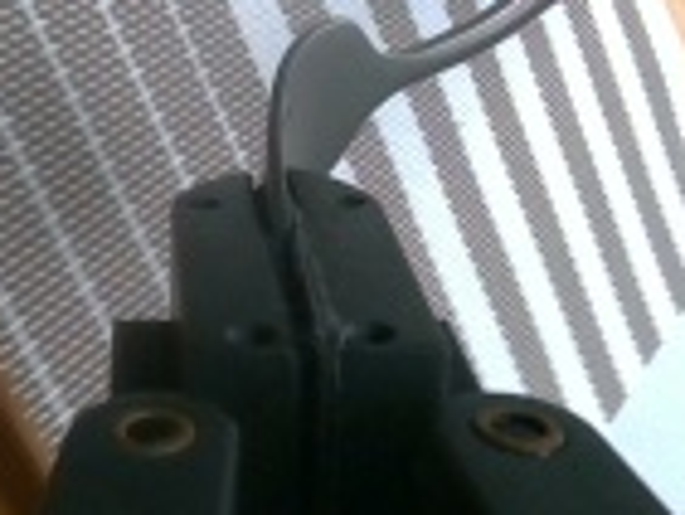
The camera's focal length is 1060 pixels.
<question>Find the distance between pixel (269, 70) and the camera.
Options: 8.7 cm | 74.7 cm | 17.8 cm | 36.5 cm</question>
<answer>17.8 cm</answer>
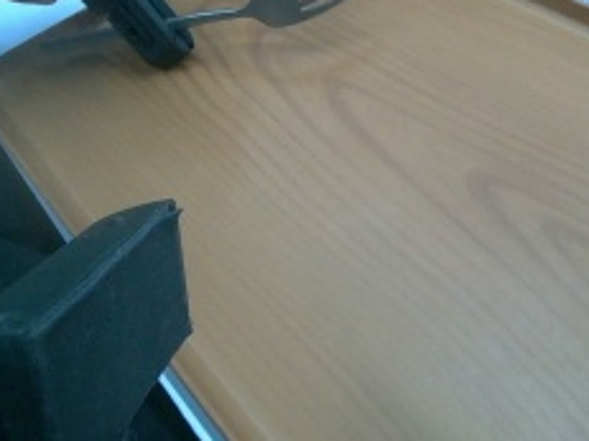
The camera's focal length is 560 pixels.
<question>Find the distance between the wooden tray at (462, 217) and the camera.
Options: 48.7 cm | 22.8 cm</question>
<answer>22.8 cm</answer>
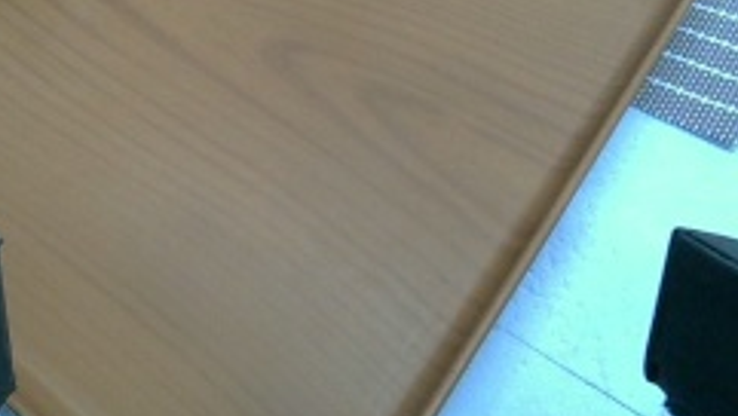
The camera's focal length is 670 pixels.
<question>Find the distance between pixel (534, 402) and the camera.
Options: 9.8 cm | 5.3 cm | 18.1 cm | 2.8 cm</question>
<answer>18.1 cm</answer>
